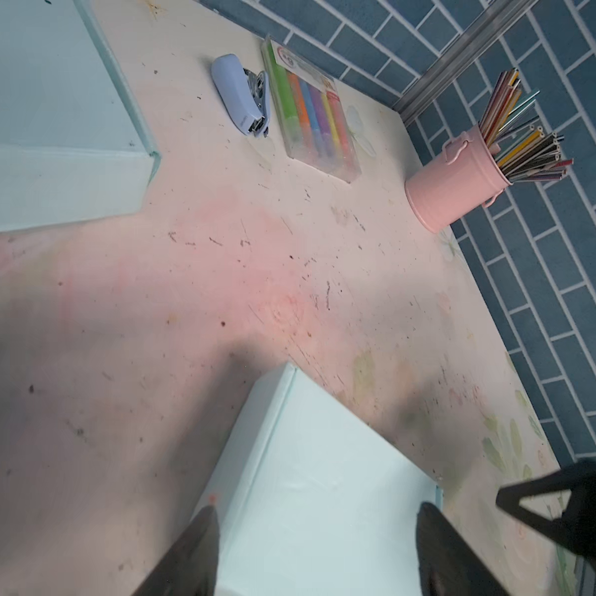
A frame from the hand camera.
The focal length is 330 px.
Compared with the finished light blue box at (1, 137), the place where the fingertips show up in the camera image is lower.
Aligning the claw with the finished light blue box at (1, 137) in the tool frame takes 12.8 cm left and 9.1 cm up.
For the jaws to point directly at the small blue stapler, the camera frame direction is up.
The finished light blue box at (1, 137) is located 18.5 cm from the end effector's fingertips.
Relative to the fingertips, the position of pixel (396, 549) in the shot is lower.
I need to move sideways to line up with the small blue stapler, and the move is 5.8 cm left.
